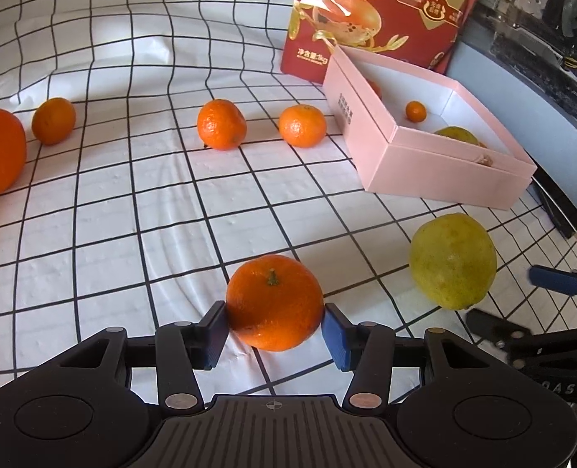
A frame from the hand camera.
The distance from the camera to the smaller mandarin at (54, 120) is 209 mm.
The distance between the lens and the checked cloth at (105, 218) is 192 mm.
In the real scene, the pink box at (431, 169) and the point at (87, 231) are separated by 271 mm, point to point.
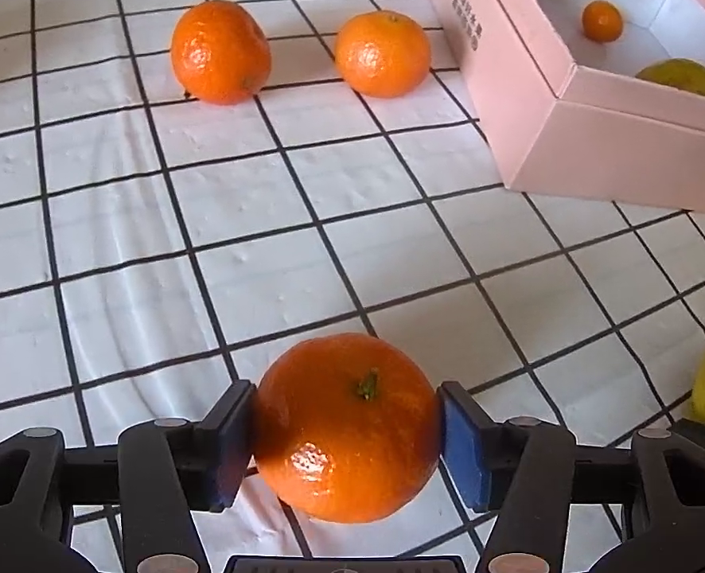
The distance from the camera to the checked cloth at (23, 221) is 189 mm.
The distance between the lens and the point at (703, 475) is 76 mm.
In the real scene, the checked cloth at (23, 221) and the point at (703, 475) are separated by 211 mm, point to point.
